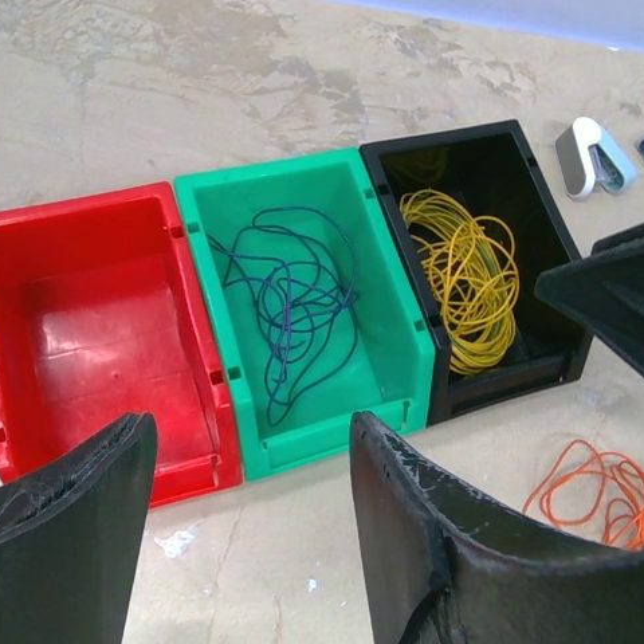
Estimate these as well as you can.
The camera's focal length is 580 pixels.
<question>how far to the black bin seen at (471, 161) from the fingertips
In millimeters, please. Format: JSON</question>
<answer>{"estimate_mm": 342}</answer>
